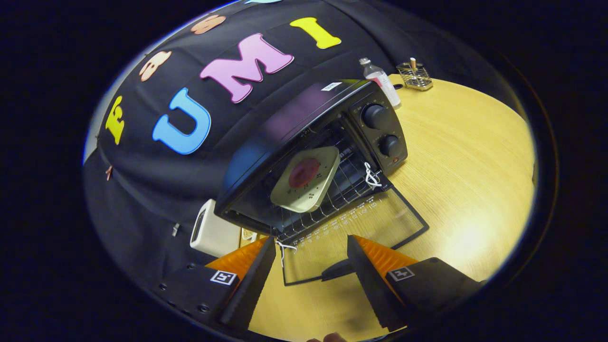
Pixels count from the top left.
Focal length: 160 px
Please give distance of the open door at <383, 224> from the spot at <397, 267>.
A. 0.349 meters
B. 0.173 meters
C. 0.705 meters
B

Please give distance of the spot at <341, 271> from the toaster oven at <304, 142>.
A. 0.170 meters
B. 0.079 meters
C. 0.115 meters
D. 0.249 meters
D

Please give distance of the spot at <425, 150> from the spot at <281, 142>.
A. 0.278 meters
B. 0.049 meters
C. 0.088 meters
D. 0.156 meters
A

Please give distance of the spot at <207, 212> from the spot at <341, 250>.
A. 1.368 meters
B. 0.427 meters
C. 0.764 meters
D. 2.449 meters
B

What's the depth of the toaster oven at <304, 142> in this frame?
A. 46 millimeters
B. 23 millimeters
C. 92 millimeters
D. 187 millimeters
D

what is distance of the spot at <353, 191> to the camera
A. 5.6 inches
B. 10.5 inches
B

